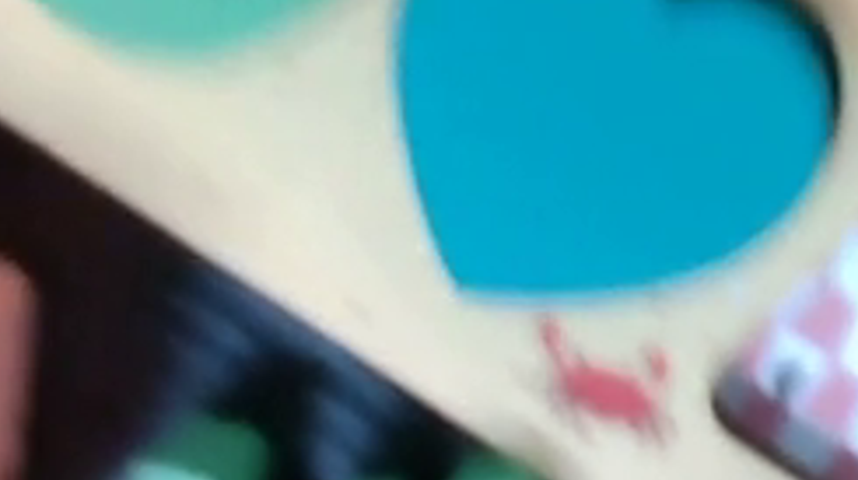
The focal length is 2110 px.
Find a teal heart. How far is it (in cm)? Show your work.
Location: (618, 117)
Edge pixels: (397, 77), (835, 77)
Size in the image = 835 - 397 = 438 px
True size ≈ 3.5 cm
Depth = focal length × true size / size in the image = 2110 × 3.5 / 438 = 16.9 cm
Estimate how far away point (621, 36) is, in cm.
16.3
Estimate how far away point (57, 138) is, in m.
0.187
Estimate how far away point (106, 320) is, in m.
0.193
